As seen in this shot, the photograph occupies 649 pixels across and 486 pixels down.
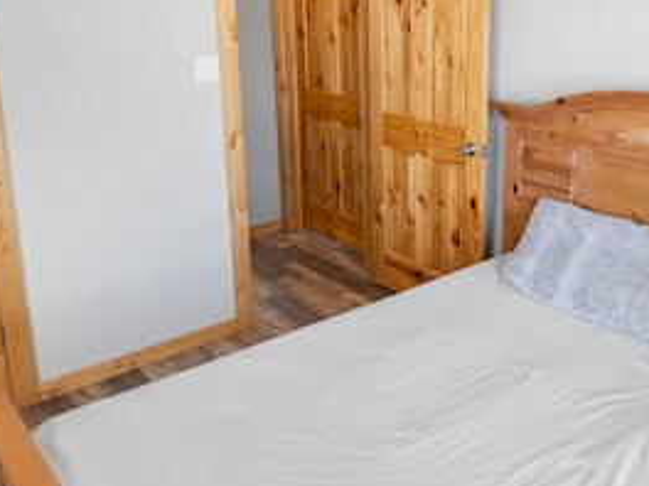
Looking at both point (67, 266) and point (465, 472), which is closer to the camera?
point (465, 472)

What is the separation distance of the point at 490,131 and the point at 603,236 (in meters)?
0.90

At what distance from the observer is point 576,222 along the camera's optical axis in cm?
251

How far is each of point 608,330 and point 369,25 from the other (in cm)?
195

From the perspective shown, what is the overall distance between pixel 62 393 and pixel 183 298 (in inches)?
24.0

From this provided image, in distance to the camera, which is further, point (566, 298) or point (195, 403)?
point (566, 298)

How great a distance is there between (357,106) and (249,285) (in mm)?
1332

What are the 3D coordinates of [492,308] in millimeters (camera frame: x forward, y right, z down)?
(2430, 601, 217)

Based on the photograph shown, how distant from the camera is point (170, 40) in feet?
9.71

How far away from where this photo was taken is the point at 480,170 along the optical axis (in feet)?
10.0

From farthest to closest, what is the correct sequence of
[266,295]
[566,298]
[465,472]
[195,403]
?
1. [266,295]
2. [566,298]
3. [195,403]
4. [465,472]

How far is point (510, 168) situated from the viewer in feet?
9.72

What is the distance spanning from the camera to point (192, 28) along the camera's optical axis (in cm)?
299

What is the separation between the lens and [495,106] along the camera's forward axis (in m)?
2.94

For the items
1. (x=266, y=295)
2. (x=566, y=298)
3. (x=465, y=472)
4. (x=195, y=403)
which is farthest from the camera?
(x=266, y=295)

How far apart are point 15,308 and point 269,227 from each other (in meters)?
2.27

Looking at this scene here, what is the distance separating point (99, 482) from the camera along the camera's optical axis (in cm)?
171

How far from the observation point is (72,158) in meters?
2.89

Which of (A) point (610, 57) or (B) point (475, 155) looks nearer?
(A) point (610, 57)

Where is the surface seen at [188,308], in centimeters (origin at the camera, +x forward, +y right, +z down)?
(338, -61, 28)

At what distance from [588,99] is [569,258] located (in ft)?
2.10

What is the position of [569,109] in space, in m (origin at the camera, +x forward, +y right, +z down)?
(2.63, 0.99, -0.54)

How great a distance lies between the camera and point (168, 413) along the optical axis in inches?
76.5
